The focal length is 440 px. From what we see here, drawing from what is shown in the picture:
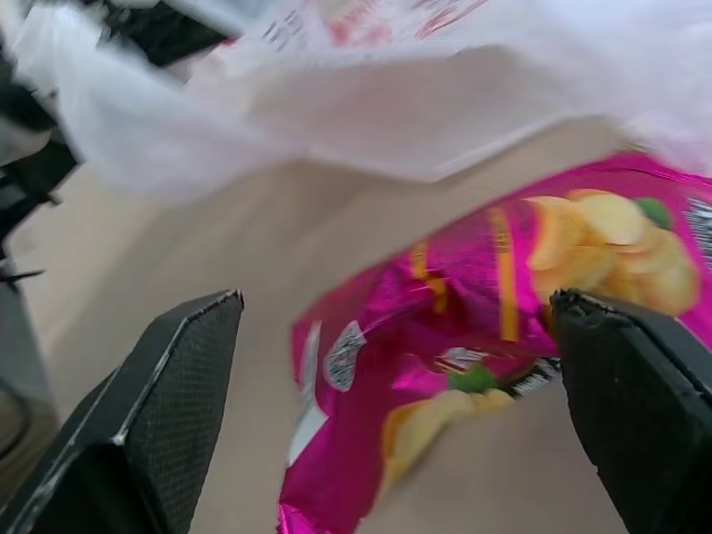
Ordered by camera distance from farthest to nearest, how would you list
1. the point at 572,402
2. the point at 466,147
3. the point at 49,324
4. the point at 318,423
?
the point at 49,324 > the point at 466,147 > the point at 318,423 > the point at 572,402

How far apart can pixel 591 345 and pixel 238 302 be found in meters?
0.073

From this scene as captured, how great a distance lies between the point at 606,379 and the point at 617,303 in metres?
0.015

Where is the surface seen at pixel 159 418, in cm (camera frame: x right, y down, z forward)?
(-2.7, 2.2, 6.2)

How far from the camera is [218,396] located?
8.4cm

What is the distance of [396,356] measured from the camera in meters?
0.148

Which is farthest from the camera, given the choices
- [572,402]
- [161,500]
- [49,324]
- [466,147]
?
[49,324]

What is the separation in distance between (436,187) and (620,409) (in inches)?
6.56

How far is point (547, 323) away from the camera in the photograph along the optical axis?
108 mm

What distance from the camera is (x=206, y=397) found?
0.078 meters

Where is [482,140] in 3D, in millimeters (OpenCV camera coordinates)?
(68, -64, 223)

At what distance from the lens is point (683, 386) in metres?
0.061

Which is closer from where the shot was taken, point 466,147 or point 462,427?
point 462,427

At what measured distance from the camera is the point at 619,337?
72mm

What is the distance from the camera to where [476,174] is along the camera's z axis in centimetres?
21.7

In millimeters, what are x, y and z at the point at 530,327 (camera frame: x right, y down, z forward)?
(46, 16, 111)

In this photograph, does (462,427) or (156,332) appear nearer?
(156,332)

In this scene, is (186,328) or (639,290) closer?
(186,328)

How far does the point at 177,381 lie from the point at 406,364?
9.6 centimetres

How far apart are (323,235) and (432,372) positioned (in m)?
0.122

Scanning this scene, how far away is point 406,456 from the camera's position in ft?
0.512

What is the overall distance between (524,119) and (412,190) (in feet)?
0.211

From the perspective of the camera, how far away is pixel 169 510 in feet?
0.206
